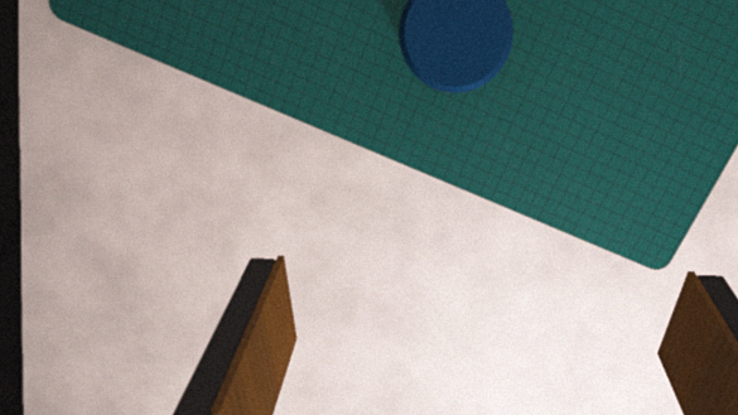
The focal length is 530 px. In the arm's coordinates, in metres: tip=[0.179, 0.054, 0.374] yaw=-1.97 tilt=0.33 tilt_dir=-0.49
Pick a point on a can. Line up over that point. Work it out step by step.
Can: pixel (456, 32)
Going straight down, the gripper lands at: (435, 132)
Error right in the image ≈ 0.008 m
Error up in the image ≈ 0.074 m
Image right, in the arm's axes = (cos(yaw), sin(yaw)) = (cos(-1.97), sin(-1.97)) = (-0.389, -0.921)
Image up, in the arm's axes = (-sin(yaw), cos(yaw)) = (0.921, -0.389)
Move = error right · image right + error up · image up = 0.008 · (-0.389, -0.921) + 0.074 · (0.921, -0.389) = (0.065, -0.036) m
New position = tip + move = (0.179, 0.054) + (0.065, -0.036) = (0.244, 0.018) m
Distance to move = √(0.065² + (-0.036)²) = 0.074 m
Lined up to begin with (within 0.02 m)? 0.074 ≥ 0.02, so no
